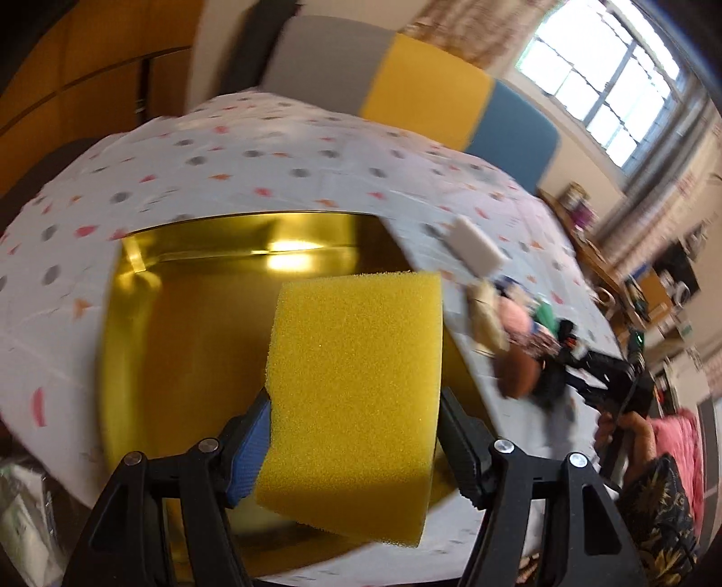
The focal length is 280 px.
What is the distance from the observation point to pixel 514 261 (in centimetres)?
49.6

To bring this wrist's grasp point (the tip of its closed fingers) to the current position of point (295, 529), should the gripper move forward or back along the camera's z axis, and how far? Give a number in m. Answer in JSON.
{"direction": "forward", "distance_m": 0.026}

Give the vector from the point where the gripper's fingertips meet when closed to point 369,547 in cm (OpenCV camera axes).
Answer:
(1.2, 14.9, 3.2)

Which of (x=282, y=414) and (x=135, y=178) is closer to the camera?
(x=282, y=414)

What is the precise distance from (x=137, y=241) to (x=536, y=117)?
1.244 m

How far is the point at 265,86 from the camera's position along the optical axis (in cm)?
68.9

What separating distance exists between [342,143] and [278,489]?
0.599 m

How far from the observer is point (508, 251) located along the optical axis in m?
0.511

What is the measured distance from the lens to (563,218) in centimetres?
95.3

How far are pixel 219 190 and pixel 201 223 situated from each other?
13.5 cm

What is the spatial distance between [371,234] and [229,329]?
189 millimetres

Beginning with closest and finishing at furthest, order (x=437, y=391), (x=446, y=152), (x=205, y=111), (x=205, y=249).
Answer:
(x=437, y=391) < (x=205, y=249) < (x=205, y=111) < (x=446, y=152)

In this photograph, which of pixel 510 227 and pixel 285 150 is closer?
pixel 285 150

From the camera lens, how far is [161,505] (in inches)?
2.00

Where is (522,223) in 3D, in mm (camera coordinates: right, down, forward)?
(430, -234, 588)

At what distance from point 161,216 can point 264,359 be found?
9.23 inches

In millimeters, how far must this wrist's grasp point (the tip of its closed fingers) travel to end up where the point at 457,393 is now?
143

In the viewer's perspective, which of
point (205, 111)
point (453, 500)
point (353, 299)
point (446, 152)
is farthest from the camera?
point (446, 152)

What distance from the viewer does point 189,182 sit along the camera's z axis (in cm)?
31.6

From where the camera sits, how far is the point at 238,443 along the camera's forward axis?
7.1 cm

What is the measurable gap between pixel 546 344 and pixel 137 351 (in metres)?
0.485

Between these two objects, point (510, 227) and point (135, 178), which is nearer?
point (135, 178)

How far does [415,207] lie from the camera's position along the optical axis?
0.456 m

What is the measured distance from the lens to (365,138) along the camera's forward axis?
55.2 cm

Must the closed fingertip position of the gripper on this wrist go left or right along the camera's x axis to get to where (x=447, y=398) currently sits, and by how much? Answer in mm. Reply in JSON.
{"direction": "right", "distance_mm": 33}

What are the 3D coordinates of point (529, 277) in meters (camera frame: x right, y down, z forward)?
(0.359, -0.078, 0.487)

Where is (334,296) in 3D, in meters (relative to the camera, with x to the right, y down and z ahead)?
(-0.008, -0.008, 0.112)
